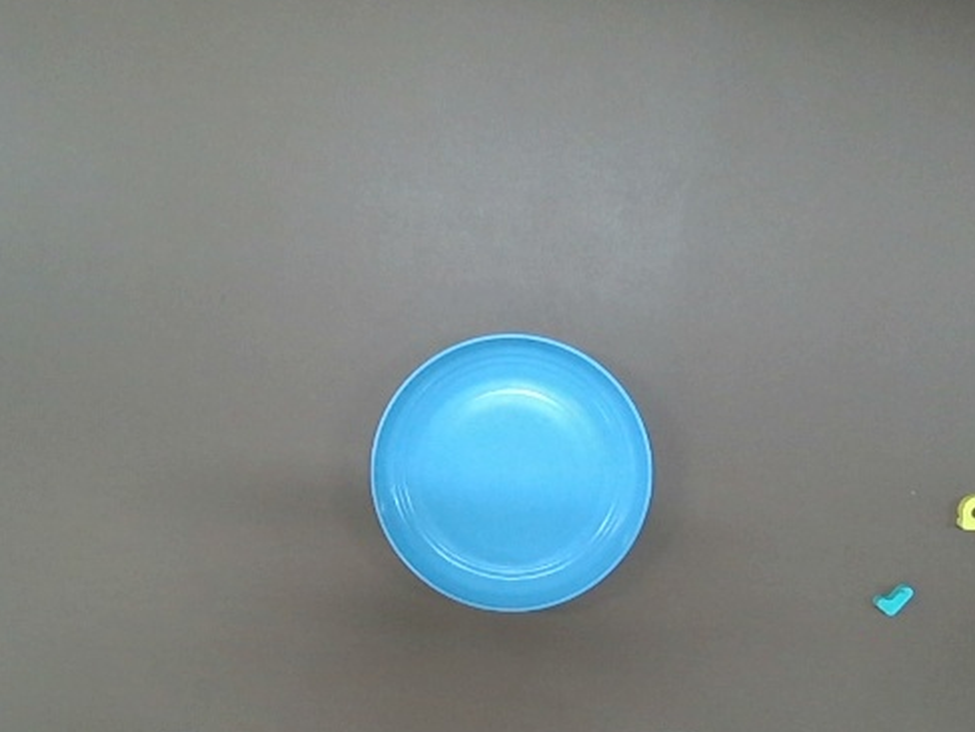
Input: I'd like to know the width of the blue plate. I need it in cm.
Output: The blue plate has a width of 19.8 cm.
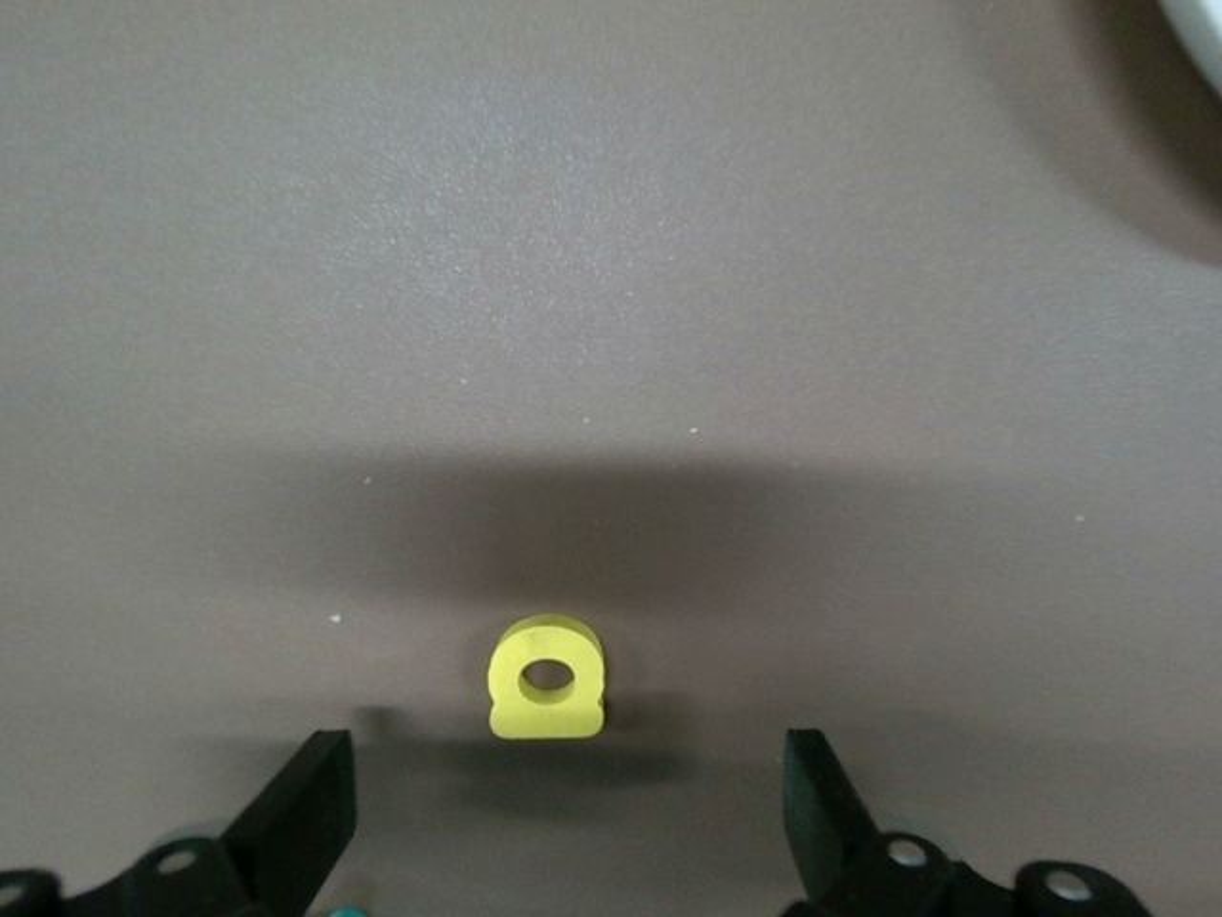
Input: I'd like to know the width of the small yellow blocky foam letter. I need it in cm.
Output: The small yellow blocky foam letter has a width of 2.5 cm.
